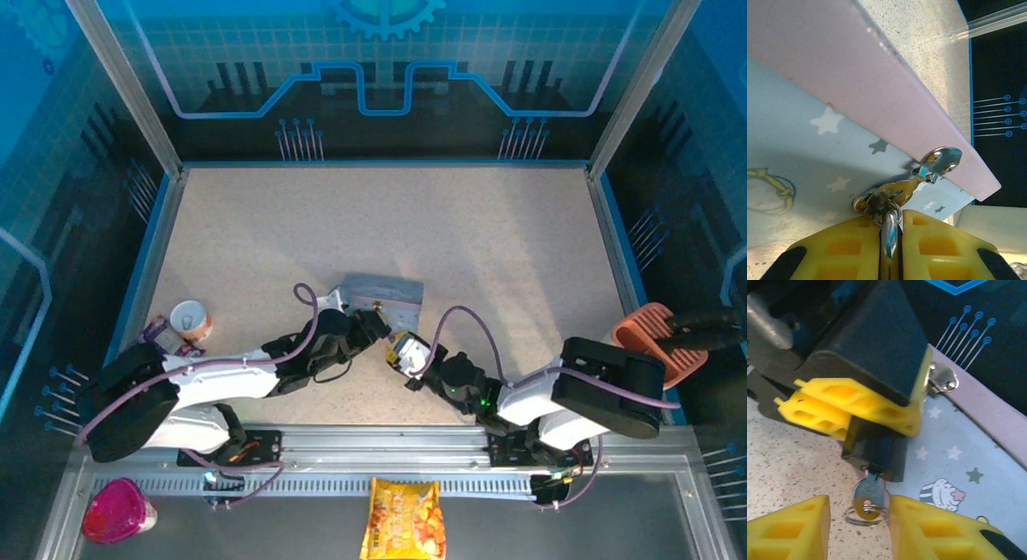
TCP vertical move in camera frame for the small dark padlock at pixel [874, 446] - up
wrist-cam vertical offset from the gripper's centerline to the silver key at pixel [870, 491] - up: 0.4cm
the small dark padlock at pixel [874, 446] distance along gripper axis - 1.3cm
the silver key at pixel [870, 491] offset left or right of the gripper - right: 0.4cm
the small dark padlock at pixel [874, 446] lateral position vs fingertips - right: 0.6cm
